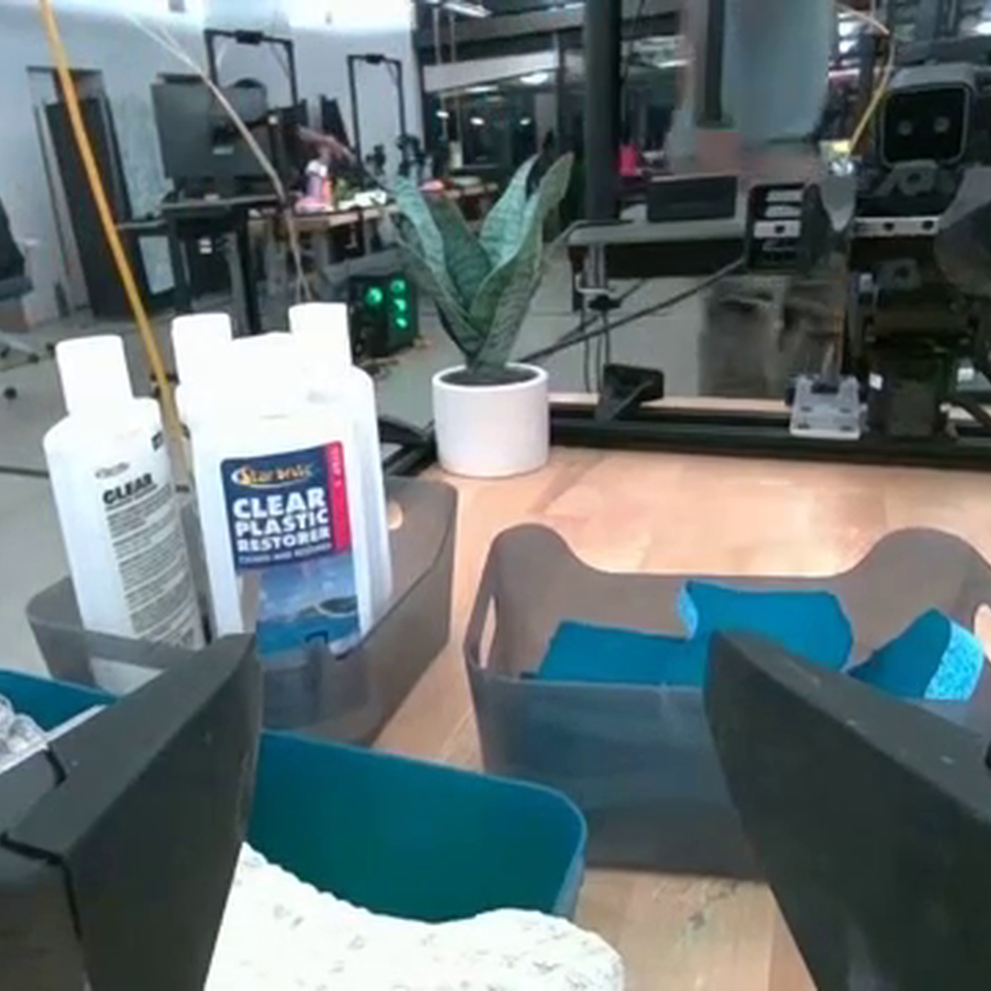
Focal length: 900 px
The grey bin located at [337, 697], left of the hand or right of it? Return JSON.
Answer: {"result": "left"}
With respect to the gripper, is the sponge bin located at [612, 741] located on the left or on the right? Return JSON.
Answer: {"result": "right"}
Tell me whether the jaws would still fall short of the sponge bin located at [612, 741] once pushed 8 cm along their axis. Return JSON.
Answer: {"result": true}
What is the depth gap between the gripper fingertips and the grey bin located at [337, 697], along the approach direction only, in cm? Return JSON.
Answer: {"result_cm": 22.7}
